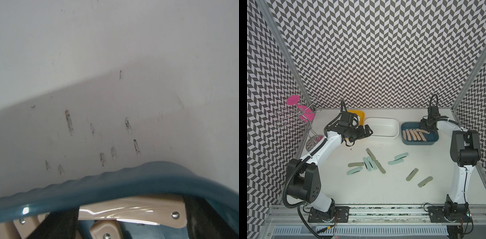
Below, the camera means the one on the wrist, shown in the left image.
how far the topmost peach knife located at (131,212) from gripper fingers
I estimate 21 millimetres.
